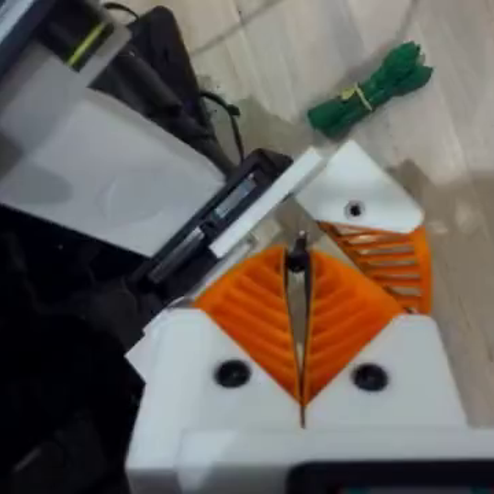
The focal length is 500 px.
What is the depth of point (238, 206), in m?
0.241
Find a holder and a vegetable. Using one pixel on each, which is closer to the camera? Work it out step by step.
Holder: pixel (358, 199), depth ≈ 24.0 cm
Vegetable: pixel (369, 89), depth ≈ 38.5 cm
Compare the depths: 24.0 < 38.5
Answer: holder
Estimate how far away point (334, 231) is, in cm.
25.4
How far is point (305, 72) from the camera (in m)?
0.424
